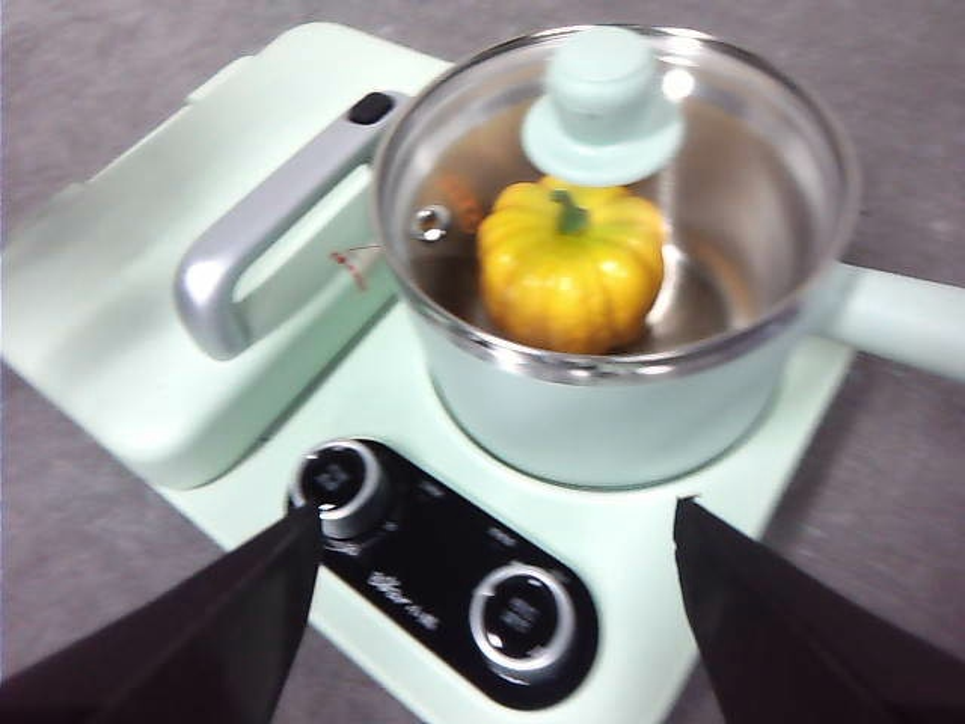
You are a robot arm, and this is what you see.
If I'm the end effector, what's the offset to the lid at (603,113) from my fingertips?
=> right: 3.1 centimeters, up: 6.7 centimeters and forward: 10.8 centimeters
The pumpkin at (570,269): lateral and vertical shift needed to align the TCP?
=> right: 2.9 centimeters and up: 1.0 centimeters
How far forward along the approach axis does the pumpkin at (570,269) sit relative to the gripper's fingertips?
=> 15.2 centimeters
